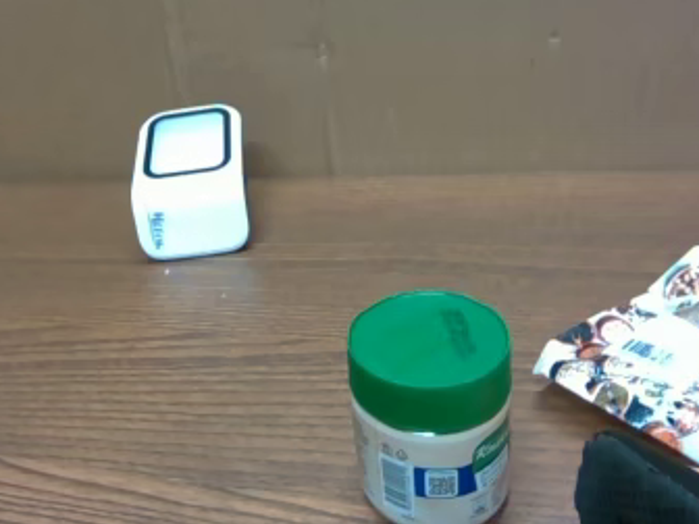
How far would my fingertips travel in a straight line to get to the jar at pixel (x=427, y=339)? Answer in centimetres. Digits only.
19.2
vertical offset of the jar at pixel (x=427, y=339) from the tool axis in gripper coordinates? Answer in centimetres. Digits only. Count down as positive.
8.9
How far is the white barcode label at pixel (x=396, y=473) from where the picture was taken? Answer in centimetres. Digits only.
27.2
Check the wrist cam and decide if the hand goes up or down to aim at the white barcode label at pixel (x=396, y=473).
down
